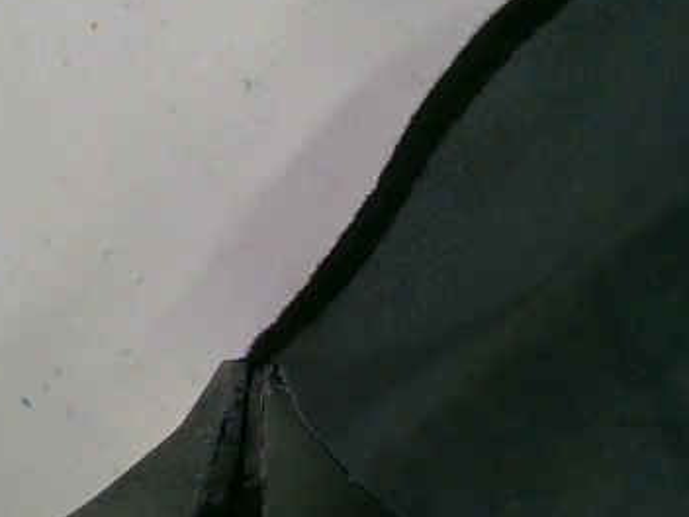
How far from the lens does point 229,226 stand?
30.3 cm

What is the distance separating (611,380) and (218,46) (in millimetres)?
200

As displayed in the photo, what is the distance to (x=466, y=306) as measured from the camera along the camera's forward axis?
282 millimetres

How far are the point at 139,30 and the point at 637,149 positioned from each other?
200 mm

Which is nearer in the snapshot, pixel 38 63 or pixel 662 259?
pixel 662 259

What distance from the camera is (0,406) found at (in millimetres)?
305

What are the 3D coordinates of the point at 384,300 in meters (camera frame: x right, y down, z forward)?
(0.014, 0.015, 0.280)

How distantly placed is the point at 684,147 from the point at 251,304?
0.168 meters

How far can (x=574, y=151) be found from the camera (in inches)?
10.54

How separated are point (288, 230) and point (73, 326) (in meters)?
0.097

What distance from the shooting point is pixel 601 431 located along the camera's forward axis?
281 mm

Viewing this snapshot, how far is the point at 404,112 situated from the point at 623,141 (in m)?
0.081

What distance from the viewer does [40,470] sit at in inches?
11.88

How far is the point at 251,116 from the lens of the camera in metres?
0.305

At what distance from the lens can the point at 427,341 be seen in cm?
28.3

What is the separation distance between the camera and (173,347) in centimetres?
30.1

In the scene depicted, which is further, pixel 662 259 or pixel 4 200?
pixel 4 200

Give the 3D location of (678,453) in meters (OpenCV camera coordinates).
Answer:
(0.119, 0.069, 0.279)

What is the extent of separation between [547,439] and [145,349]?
6.17 inches

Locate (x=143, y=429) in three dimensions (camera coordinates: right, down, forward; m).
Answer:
(-0.080, 0.068, 0.300)

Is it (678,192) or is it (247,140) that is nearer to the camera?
(678,192)
